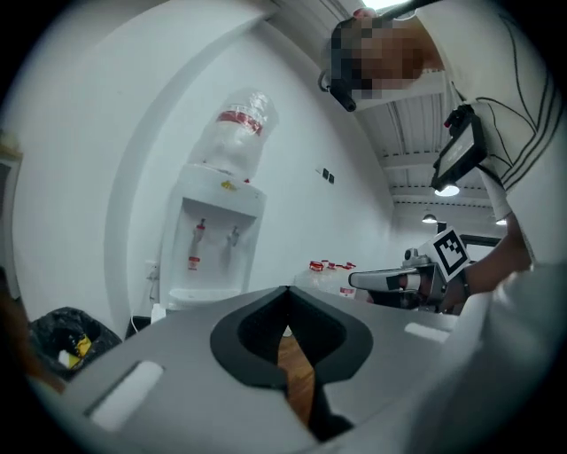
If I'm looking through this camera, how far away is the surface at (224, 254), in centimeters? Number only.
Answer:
42.8
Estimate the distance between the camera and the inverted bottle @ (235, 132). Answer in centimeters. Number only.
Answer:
41.6
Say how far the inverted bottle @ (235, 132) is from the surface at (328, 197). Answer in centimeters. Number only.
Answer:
107.6
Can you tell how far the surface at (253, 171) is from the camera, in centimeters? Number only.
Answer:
55.6
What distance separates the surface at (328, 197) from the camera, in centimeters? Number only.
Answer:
129.0
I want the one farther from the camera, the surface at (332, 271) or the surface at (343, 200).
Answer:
surface at (343, 200)
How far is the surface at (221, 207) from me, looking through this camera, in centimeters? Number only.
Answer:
37.8
